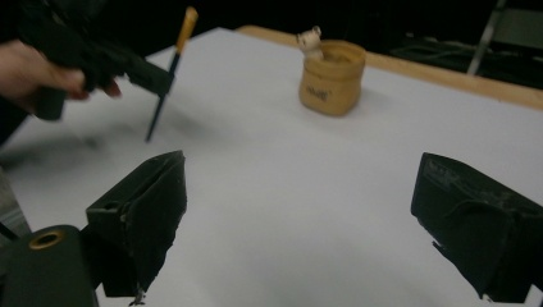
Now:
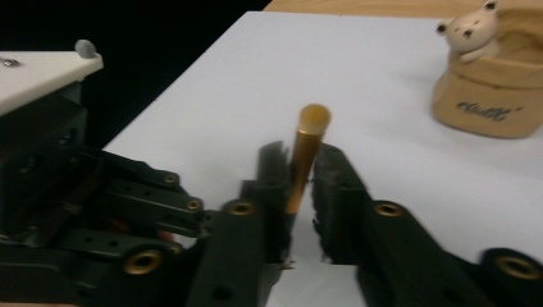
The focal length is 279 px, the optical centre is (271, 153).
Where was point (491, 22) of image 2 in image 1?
[316, 40]
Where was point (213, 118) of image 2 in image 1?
hidden
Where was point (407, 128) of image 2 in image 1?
[284, 105]
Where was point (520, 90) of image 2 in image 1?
[328, 79]
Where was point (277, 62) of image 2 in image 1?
[225, 60]
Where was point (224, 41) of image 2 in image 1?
[195, 41]
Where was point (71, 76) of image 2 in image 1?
out of view
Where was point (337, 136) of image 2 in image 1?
[242, 102]
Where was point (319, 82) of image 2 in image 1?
[245, 75]
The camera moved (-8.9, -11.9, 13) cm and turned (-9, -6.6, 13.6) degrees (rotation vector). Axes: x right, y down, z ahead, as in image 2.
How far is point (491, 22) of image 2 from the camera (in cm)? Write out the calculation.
In image 1: (316, 40)
Lens distortion: small
With the camera's turn undone = (316, 40) rotated by (9, 6.6, -13.6) degrees = (318, -30)
Parallax in x = 318 - 491 = -173 px
Pixels from centre = 318 - 271 = 47 px
Depth = (focal length · move right - pixels from centre · move ahead) / parallax = (279 · (-8.9) - 47 · 13) / (-173) = (-2483.1 - 611) / (-173) = -3094.1 / (-173) = 17.9 cm
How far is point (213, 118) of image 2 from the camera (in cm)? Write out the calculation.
In image 1: hidden, so can't triangulate
Depth by eye ≈ 37.2 cm
